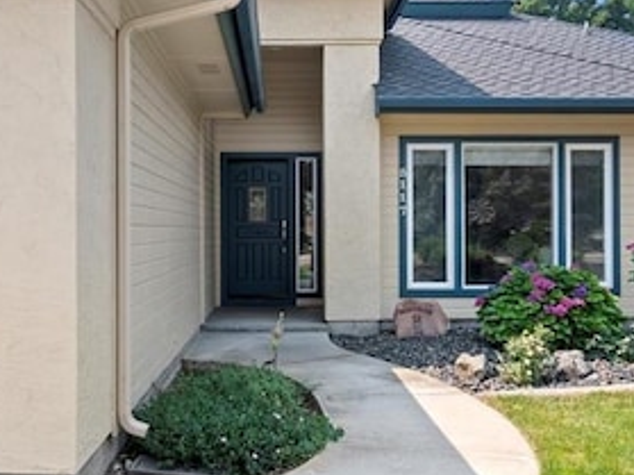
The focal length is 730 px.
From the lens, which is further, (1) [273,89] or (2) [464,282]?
(1) [273,89]

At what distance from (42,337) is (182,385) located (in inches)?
76.6

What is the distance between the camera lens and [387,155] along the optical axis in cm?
919

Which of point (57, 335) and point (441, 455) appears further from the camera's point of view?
point (441, 455)

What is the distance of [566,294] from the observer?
24.8 feet

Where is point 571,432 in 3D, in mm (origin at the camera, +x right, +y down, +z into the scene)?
(1653, 1270, 4814)

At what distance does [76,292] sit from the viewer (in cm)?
344

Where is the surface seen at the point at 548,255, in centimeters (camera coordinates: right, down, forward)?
(291, 22, 925)

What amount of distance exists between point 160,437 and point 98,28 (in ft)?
7.74

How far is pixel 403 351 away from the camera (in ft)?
25.7

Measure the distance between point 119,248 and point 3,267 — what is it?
3.08 ft

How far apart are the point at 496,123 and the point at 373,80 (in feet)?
5.35

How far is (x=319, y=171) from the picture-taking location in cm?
1103

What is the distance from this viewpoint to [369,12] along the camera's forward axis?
9.12 m

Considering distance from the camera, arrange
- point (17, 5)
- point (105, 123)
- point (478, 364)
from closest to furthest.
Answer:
point (17, 5), point (105, 123), point (478, 364)

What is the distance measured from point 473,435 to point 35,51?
11.4ft

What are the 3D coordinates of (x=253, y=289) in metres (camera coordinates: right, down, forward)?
(-1.00, 0.80, 11.26)

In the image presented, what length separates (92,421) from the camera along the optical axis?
376cm

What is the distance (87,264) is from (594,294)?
5662 millimetres

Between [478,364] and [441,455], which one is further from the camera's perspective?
[478,364]

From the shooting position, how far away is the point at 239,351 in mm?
7454

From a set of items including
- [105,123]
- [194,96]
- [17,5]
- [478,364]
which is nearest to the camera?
[17,5]

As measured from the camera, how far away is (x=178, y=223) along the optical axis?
283 inches
